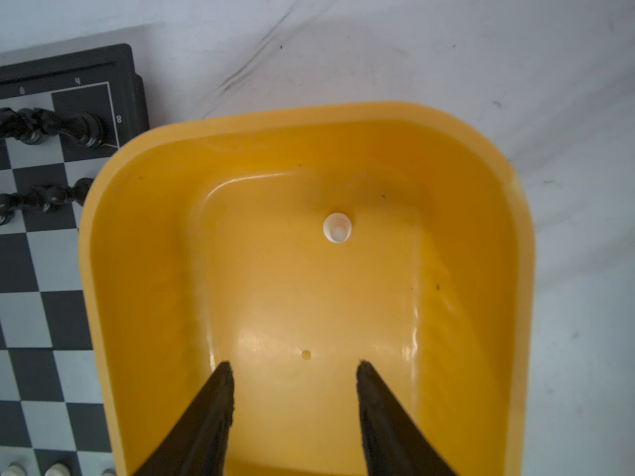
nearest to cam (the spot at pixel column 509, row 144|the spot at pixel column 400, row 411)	the spot at pixel column 400, row 411
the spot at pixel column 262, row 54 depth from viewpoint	140 mm
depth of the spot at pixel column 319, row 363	170 mm
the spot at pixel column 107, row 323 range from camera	106 mm
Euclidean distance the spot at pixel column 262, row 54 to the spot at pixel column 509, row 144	138 mm
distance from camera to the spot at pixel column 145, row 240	124 mm
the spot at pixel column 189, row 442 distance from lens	61 mm
